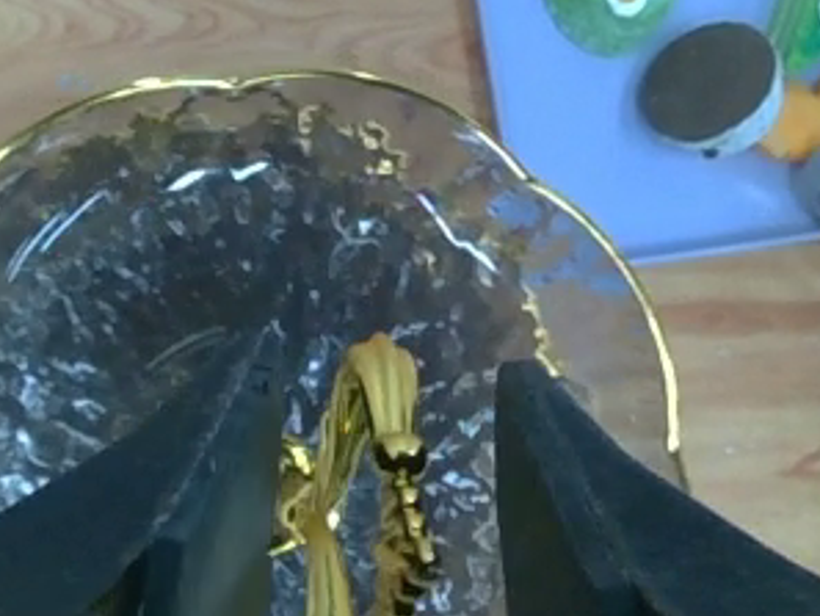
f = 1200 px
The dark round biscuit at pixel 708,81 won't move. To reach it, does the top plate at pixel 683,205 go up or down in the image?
up
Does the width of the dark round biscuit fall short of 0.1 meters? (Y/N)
Y
